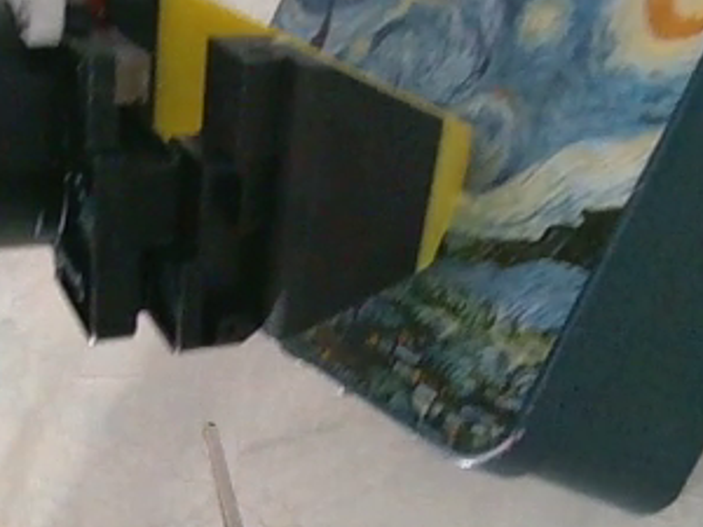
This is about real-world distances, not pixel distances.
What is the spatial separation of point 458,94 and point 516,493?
0.392 feet

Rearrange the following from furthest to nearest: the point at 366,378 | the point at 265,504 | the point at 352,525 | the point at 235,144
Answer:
the point at 265,504 > the point at 352,525 > the point at 366,378 > the point at 235,144

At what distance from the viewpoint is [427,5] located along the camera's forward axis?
10.61 inches

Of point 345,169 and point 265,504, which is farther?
point 265,504

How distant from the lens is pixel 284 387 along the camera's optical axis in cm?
37.4

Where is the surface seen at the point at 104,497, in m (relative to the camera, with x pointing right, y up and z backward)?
(-0.123, -0.117, -0.443)

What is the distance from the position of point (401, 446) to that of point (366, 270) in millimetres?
134

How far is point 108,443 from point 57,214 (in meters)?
0.286

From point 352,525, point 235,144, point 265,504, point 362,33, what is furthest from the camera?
point 265,504

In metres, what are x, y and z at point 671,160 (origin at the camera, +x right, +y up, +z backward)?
(0.065, 0.021, -0.198)

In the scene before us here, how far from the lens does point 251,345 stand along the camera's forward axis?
1.313 feet

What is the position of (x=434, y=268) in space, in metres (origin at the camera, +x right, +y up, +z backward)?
(0.020, -0.001, -0.232)

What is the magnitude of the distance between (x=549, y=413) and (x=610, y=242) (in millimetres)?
38

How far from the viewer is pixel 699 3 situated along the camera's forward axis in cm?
20.3

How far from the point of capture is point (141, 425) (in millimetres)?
441

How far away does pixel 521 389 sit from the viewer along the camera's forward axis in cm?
19.9

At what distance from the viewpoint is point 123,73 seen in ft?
0.568

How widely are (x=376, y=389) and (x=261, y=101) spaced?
0.085m

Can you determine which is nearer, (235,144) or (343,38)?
(235,144)

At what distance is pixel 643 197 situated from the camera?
0.647 ft

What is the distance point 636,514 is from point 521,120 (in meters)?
0.110

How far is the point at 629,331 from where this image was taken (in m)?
0.207

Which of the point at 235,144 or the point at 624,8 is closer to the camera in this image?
the point at 235,144
